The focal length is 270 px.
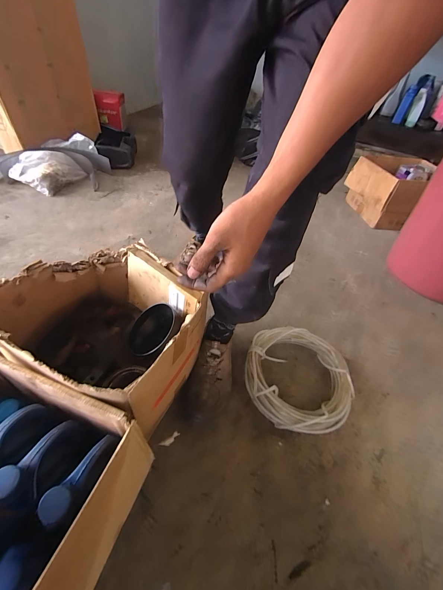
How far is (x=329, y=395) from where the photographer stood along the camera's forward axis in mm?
739

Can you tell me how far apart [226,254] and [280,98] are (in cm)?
22.6

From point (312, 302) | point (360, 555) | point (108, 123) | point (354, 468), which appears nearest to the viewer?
point (360, 555)

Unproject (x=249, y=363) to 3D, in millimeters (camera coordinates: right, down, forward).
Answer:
(77, 187, 724)

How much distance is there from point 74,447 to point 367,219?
5.186ft

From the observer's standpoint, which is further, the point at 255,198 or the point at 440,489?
the point at 440,489

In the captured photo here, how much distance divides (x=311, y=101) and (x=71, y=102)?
6.065ft

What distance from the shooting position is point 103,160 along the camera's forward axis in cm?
150.0

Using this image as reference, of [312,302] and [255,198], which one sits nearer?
[255,198]

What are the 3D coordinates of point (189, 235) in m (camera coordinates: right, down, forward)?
(-0.138, -0.257, 1.141)

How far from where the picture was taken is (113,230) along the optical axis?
4.000ft

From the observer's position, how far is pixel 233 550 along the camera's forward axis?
0.511 metres

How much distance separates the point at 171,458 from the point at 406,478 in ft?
1.832

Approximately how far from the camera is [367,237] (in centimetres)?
139.0

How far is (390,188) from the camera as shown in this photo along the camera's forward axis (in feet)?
4.297

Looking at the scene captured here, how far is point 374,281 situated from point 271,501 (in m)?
0.944

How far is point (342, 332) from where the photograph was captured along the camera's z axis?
923mm

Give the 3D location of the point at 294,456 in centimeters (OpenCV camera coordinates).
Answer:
(17.3, 38.4, 63.3)

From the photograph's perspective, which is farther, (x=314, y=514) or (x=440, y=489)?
(x=440, y=489)

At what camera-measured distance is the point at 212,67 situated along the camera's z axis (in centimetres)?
38.4

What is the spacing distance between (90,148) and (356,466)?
1.773m

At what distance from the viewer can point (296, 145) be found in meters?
0.292

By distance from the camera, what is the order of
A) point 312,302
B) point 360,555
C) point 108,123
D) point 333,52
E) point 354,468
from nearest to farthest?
point 333,52 → point 360,555 → point 354,468 → point 312,302 → point 108,123
